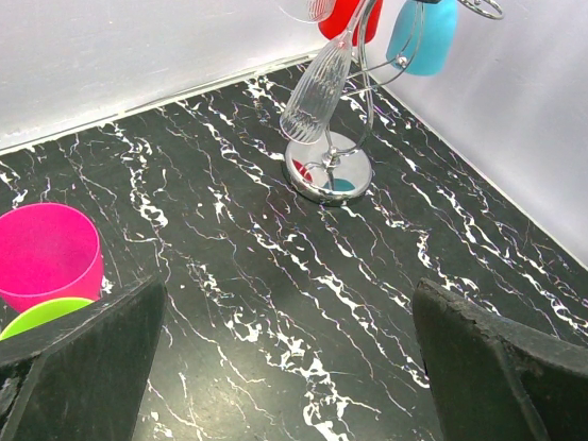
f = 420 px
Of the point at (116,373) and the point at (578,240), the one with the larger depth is the point at (578,240).
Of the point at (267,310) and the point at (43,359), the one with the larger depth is the point at (267,310).
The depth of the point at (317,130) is 48.6 cm.
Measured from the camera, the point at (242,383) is 44.8 cm away.
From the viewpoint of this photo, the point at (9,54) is 49.7 cm away.
